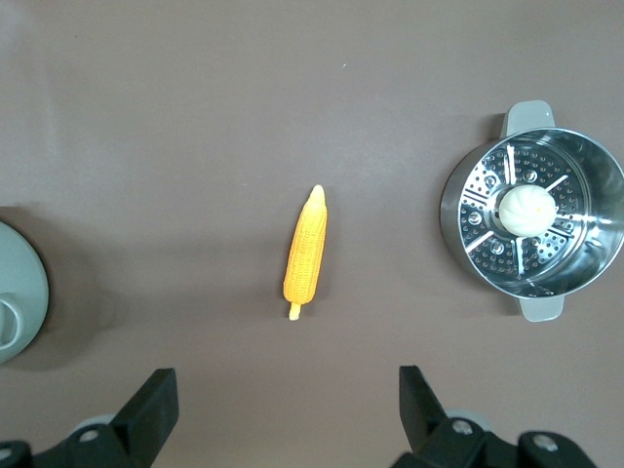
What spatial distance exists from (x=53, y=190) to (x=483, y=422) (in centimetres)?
79.4

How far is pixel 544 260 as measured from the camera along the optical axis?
1.942 feet

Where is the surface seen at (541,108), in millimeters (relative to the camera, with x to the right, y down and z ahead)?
(309, -172, 508)

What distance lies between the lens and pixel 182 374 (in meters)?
0.621

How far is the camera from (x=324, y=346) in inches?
24.22

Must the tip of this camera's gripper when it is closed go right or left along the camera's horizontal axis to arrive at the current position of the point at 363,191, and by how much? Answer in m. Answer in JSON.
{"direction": "right", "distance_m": 0.086}

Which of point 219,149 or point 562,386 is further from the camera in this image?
point 562,386

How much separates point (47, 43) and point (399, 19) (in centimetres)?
53.1

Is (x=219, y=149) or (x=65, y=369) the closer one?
(x=219, y=149)

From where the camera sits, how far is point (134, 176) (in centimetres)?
58.6

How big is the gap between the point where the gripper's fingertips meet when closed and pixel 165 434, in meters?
0.053

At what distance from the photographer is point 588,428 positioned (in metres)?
0.627

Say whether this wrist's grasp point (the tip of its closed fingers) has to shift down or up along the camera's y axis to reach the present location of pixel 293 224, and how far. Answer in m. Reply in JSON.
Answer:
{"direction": "up", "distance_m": 0.077}

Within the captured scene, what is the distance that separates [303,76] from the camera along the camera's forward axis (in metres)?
0.567

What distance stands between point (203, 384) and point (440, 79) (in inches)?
24.15

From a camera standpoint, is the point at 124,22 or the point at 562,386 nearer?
the point at 124,22

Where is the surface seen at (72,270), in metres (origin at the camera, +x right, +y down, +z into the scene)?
(-0.390, 0.057, 0.603)

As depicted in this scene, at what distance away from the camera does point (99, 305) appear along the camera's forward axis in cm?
60.9

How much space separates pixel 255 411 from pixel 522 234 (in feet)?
1.678

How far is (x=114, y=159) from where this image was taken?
1.914 ft

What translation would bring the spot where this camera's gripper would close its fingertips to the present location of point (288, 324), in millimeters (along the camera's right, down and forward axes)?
(-32, 84, 448)

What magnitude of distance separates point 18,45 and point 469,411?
0.917 m

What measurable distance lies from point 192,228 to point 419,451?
21.58 inches

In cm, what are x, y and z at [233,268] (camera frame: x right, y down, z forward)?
(-12.9, 5.3, 60.2)

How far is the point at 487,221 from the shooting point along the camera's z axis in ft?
1.939
